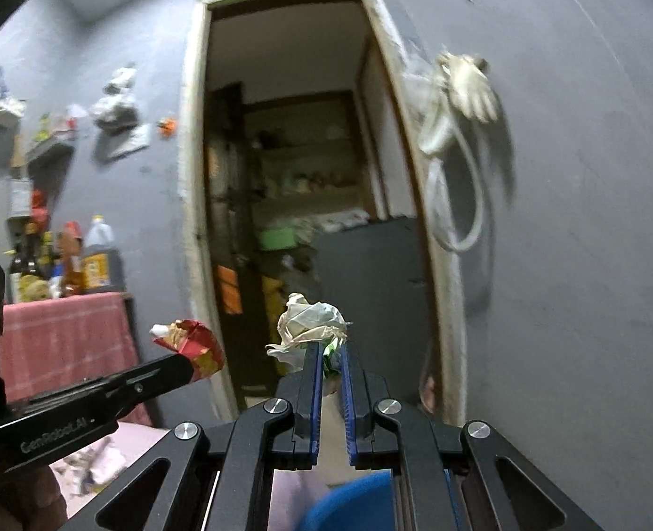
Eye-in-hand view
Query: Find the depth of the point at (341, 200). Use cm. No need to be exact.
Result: 209 centimetres from the camera.
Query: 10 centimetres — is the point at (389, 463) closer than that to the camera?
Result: yes
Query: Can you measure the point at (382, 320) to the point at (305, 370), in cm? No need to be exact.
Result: Roughly 110 centimetres in a straight line.
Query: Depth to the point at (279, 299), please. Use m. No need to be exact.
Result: It's 1.75 metres away.
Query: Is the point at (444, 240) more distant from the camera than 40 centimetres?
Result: yes
